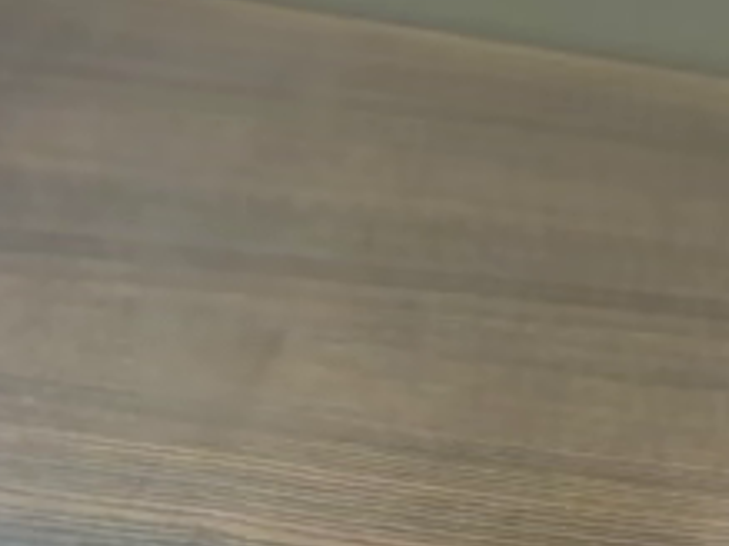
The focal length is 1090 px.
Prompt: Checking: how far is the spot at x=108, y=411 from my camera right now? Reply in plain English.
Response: From where the picture was taken, the spot at x=108, y=411 is about 13.8 in away.

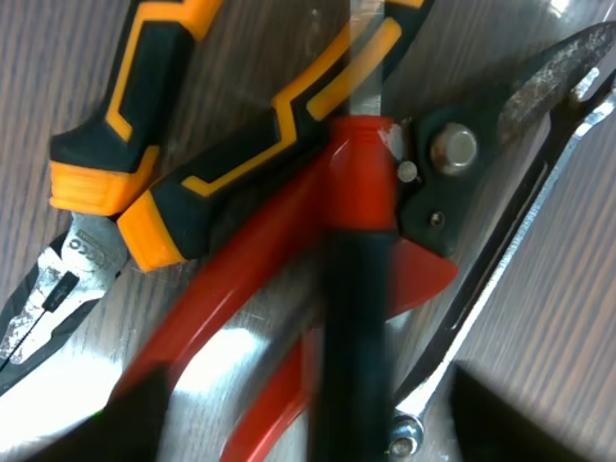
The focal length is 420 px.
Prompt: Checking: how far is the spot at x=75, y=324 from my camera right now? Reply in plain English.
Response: From where the picture was taken, the spot at x=75, y=324 is about 4.2 in away.

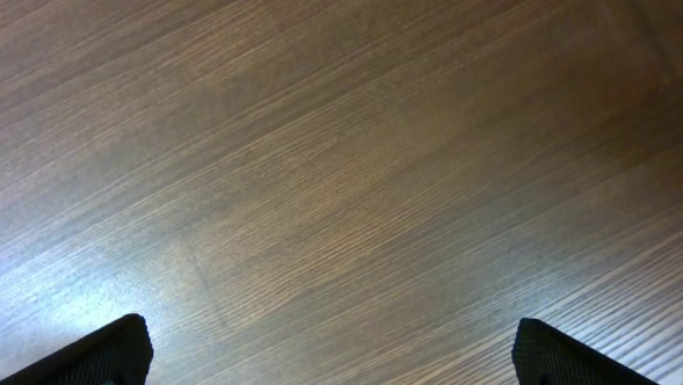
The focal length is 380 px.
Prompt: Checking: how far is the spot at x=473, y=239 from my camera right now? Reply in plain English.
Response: From where the picture was taken, the spot at x=473, y=239 is about 13.3 in away.

